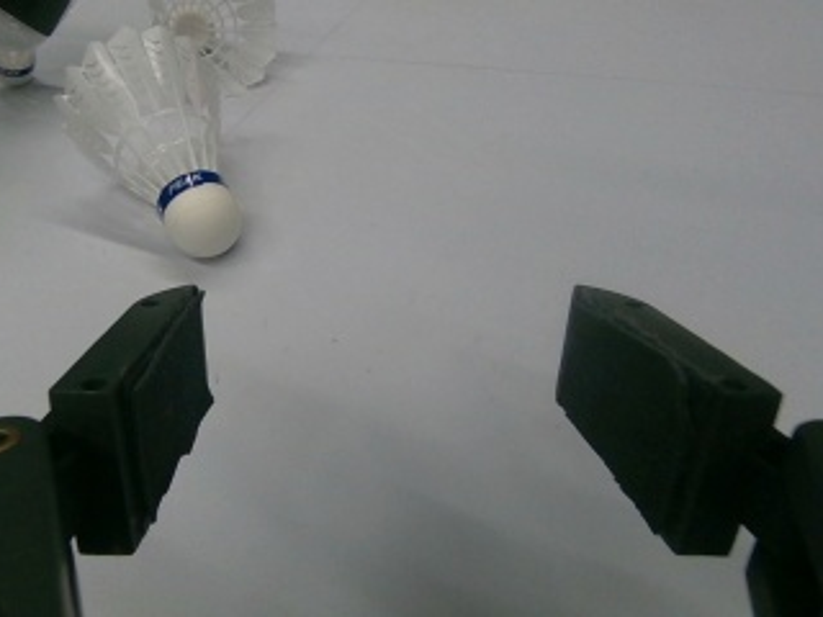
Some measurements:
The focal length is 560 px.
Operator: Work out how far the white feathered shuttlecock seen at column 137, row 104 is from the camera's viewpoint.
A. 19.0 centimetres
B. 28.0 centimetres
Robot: A
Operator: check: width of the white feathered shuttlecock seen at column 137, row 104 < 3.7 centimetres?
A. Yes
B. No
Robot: B
